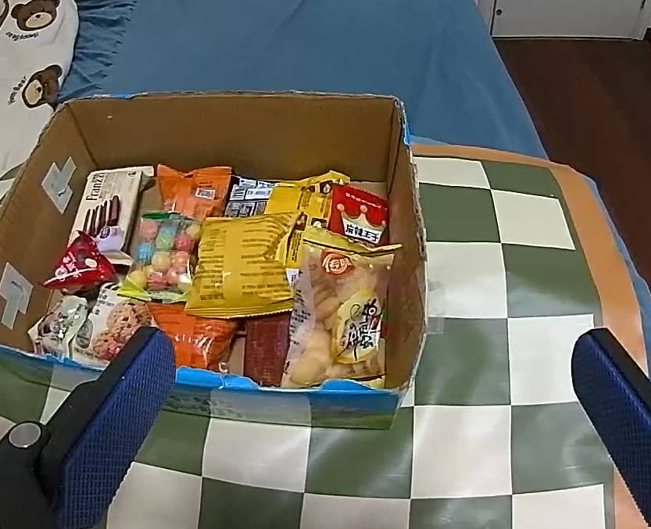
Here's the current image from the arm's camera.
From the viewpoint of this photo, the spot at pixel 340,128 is 42.0 centimeters away.
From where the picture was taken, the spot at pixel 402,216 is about 37.5 centimeters away.
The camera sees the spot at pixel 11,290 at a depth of 36.0 centimeters.
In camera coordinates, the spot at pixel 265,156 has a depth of 45.4 centimeters.
